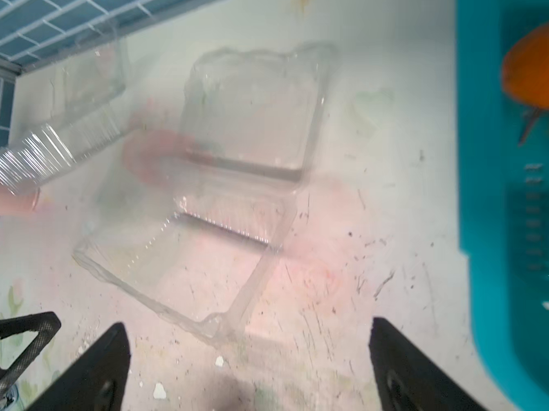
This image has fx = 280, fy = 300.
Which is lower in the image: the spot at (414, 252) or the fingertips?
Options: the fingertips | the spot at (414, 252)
the fingertips
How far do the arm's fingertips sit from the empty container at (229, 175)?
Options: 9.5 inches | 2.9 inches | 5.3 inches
9.5 inches
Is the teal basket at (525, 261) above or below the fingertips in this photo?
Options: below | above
above
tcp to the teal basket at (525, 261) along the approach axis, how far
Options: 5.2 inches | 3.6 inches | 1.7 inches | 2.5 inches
3.6 inches
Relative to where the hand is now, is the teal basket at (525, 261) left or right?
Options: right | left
right
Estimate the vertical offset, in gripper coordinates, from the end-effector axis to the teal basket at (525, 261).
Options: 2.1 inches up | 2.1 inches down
2.1 inches down
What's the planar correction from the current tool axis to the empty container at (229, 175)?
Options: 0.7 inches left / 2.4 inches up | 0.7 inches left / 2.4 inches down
0.7 inches left / 2.4 inches down
